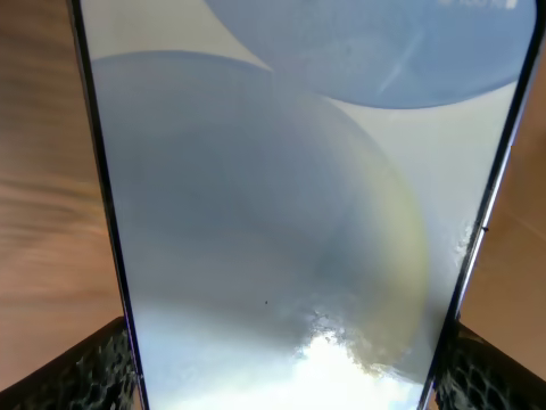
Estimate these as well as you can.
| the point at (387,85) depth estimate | 0.061 metres |
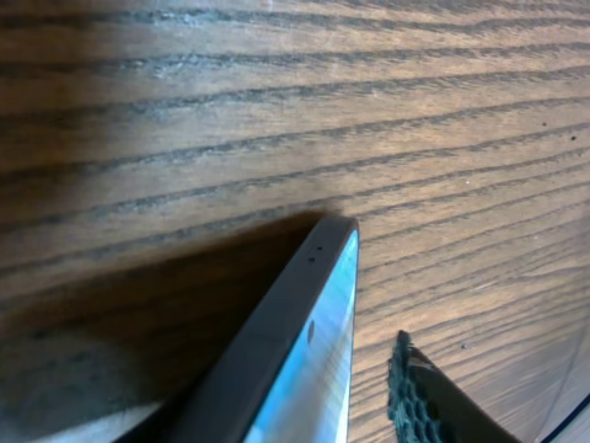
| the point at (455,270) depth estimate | 0.129 metres |
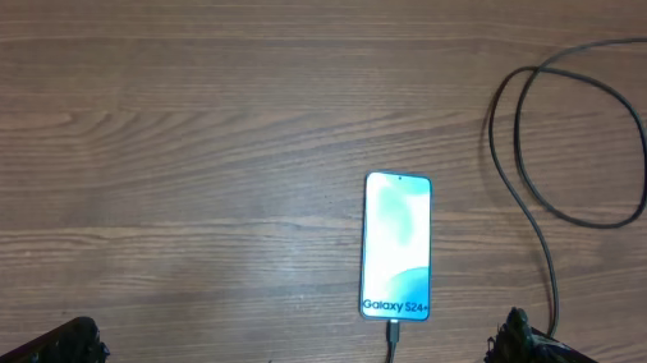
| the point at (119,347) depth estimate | 0.385 metres |
